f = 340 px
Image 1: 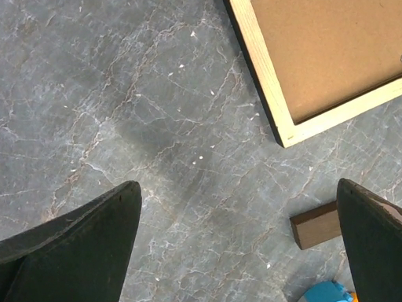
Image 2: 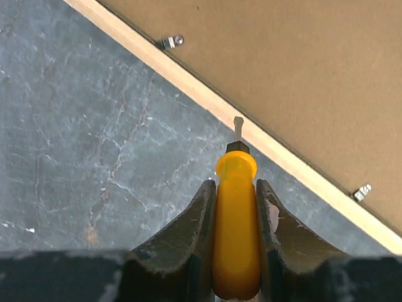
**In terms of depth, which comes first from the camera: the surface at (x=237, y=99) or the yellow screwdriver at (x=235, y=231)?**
The yellow screwdriver at (x=235, y=231).

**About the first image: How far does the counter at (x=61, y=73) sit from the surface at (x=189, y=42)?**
98 millimeters.

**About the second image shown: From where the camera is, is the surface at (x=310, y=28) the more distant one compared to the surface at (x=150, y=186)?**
No.

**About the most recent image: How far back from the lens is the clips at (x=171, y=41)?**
255 millimeters.

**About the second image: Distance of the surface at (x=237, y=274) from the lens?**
97 millimeters.

